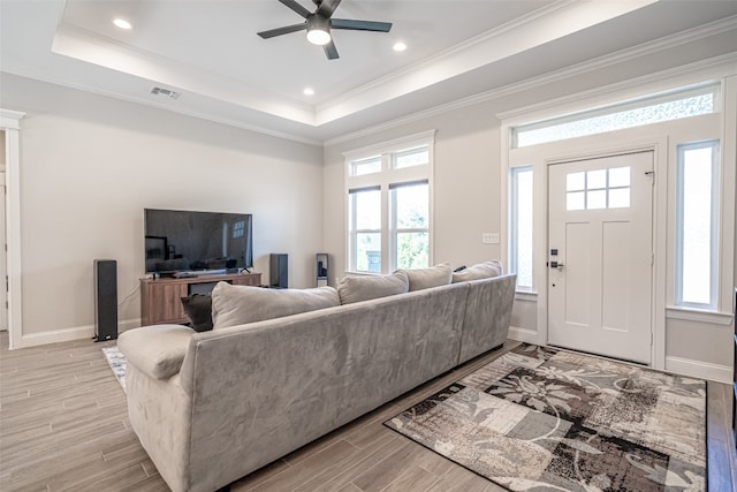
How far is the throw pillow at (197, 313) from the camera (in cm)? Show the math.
Opposite edges: (197, 294), (197, 332)
True span ≈ 19.2 cm
Span in the image = 332 - 294 = 38 px
Focal length ≈ 350 px
Distance from the camera = focal length * true span / span in the image = 350 * 19.2 / 38 = 176.8 cm
